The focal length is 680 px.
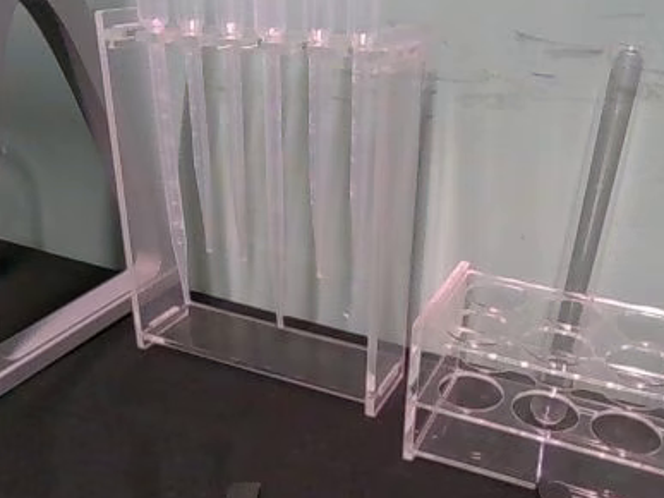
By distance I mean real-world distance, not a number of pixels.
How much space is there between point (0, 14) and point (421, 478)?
11.36 inches

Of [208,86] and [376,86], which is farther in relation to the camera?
[208,86]

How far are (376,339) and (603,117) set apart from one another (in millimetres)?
151

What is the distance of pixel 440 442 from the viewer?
1.036ft

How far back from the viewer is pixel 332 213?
0.39m

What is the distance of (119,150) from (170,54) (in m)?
0.06

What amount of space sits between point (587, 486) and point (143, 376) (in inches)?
9.28

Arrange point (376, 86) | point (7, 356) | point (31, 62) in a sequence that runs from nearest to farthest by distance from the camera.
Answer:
point (376, 86)
point (7, 356)
point (31, 62)

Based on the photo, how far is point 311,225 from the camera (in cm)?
40.5

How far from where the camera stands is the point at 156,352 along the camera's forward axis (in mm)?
394

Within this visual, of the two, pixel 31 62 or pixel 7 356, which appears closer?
pixel 7 356

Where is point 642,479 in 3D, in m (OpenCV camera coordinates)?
(0.140, 0.104, 0.290)

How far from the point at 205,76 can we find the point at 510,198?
0.18 meters

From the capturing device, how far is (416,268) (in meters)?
0.39

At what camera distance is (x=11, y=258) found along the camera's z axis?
1.691ft

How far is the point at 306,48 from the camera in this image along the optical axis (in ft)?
1.02

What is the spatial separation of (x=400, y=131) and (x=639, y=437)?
18.7cm

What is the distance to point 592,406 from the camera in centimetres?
33.1

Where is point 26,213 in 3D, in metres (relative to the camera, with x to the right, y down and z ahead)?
(-0.232, -0.026, 0.527)

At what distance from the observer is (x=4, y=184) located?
0.53 metres

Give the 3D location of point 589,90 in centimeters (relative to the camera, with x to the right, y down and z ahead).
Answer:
(11.9, -7.3, 30.9)

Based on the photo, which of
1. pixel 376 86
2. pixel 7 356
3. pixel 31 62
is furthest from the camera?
pixel 31 62

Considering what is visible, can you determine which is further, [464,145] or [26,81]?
[26,81]
